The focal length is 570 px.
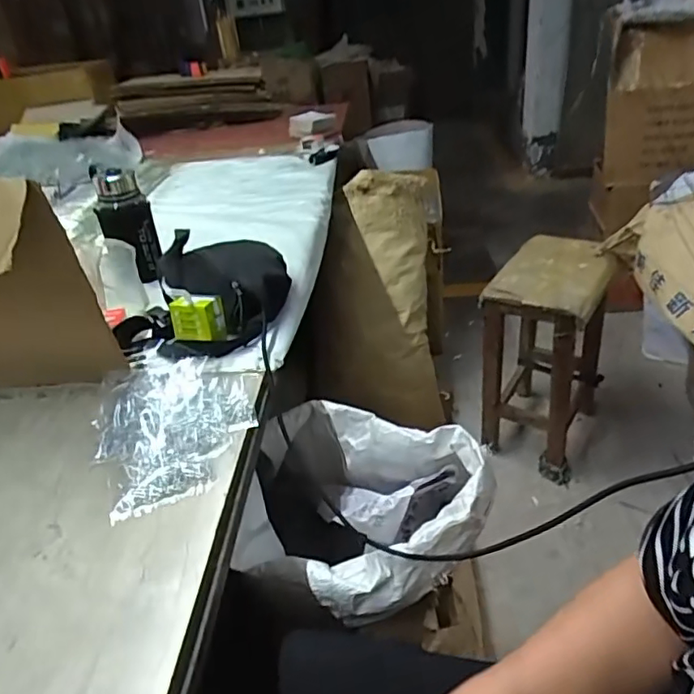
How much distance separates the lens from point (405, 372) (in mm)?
1653

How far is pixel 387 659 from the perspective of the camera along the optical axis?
0.516m

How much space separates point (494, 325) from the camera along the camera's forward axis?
137.1cm

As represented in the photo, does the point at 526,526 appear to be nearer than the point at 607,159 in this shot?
Yes

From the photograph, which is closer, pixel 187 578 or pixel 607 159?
pixel 187 578

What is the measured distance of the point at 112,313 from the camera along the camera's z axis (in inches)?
31.09

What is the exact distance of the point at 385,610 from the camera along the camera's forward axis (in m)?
0.597

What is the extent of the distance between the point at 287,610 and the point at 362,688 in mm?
112

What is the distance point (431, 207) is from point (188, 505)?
7.157 feet

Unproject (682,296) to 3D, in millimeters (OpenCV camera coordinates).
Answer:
(668, -101, 1134)

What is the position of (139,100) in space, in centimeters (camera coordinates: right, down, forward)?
(-78.4, -93.1, 215.5)

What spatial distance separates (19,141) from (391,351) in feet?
4.521

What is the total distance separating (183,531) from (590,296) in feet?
3.534

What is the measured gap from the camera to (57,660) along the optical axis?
400mm

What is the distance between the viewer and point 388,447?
71.8cm

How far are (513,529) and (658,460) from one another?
48.0 centimetres

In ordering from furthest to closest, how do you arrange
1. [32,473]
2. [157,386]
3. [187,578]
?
1. [157,386]
2. [32,473]
3. [187,578]

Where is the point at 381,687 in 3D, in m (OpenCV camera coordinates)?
(0.031, 0.304, 0.507)

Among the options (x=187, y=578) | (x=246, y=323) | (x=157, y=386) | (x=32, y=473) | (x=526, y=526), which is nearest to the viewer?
(x=187, y=578)

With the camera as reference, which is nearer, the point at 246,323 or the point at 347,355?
the point at 246,323

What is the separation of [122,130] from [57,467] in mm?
1563

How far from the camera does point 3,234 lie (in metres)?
0.527

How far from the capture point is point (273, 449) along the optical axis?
2.562 feet
